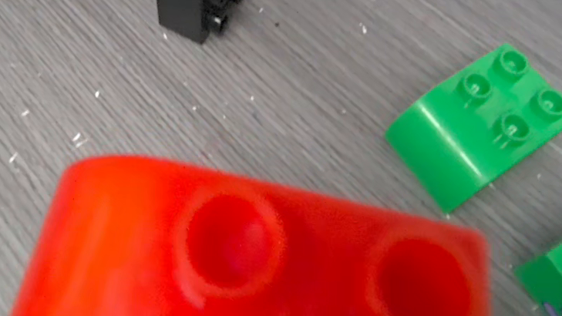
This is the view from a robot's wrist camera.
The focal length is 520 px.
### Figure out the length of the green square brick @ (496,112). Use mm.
50 millimetres.

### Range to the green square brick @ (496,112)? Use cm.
16 centimetres.

